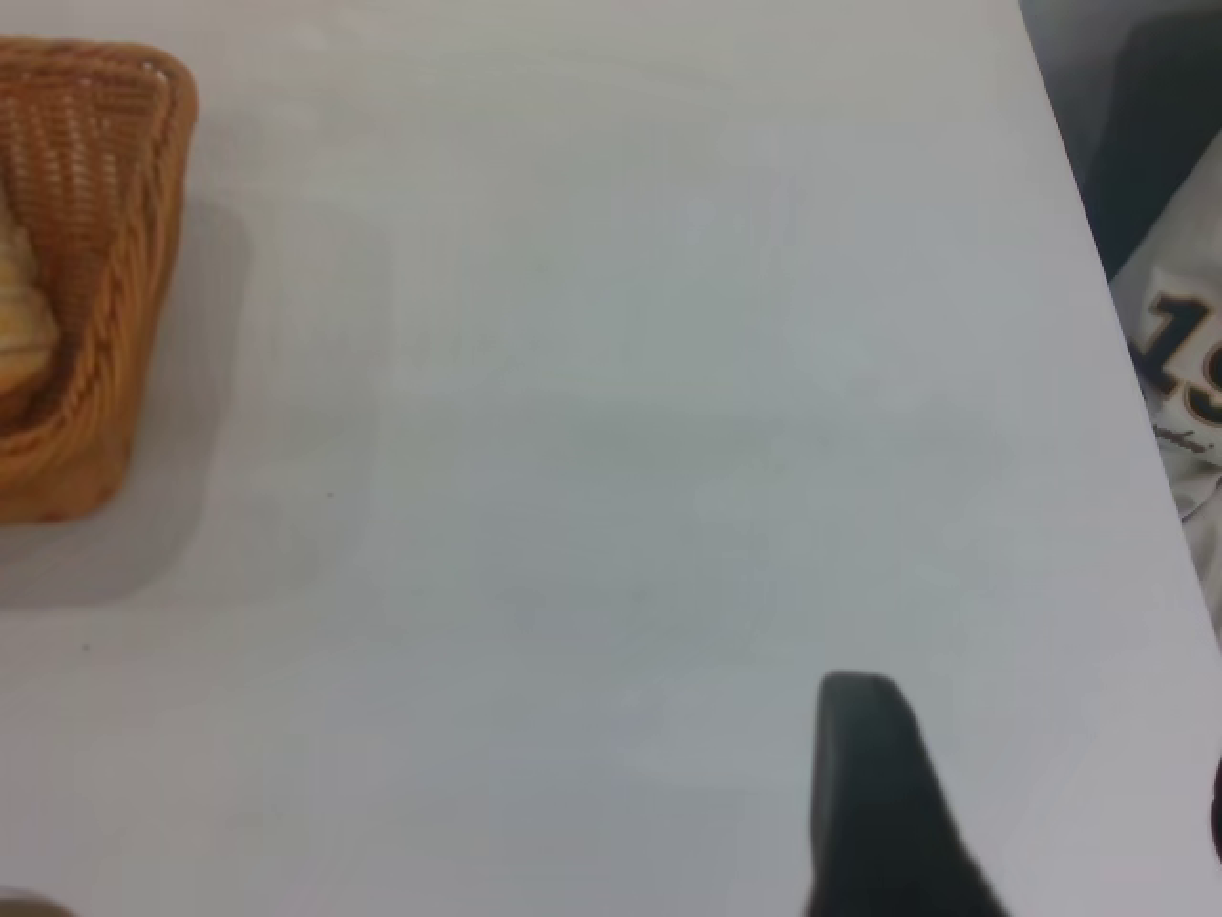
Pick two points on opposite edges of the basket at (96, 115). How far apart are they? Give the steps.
Actual span ≈ 18.0 cm
Edges: (98, 44), (98, 507)
Span in pixels = 507 - 44 = 463 px
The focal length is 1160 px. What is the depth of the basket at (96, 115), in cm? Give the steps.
Distance from the camera = focal length · actual span / span in pixels = 1160 · 18.0 / 463 = 45.1 cm
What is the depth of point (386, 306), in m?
0.514
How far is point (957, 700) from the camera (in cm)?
44.2
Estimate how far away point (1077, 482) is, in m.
0.497
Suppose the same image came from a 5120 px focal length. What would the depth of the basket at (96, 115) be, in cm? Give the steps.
Distance from the camera = focal length · actual span / span in pixels = 5120 · 18.0 / 463 = 199.0 cm
